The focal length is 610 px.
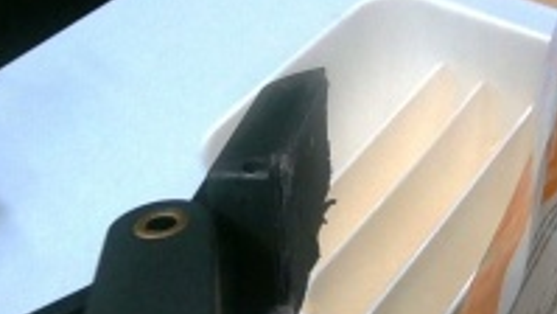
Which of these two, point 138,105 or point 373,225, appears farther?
point 138,105

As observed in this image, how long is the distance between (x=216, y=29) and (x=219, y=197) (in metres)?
0.400

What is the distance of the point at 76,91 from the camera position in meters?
0.452

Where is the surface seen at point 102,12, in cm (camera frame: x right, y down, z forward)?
(-13.8, -11.7, 51.3)

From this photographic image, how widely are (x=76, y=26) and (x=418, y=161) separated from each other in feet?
1.147

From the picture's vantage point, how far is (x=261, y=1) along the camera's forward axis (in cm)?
47.4

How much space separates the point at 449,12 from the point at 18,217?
0.271 meters

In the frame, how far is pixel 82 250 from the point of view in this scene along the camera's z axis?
35.7 centimetres

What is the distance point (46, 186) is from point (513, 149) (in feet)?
0.912

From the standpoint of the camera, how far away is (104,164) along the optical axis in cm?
39.6

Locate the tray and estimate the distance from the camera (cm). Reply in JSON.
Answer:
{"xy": [393, 9], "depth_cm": 28.5}

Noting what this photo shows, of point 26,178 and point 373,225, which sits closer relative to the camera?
point 373,225

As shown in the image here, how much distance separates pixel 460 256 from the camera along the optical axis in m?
0.242

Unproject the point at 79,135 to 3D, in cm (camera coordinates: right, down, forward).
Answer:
(-12.4, -1.5, 42.0)

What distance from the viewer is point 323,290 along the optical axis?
0.239 m

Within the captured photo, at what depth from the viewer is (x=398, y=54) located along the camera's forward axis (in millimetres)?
294

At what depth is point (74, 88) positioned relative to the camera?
1.490 feet

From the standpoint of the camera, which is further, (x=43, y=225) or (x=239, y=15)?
(x=239, y=15)
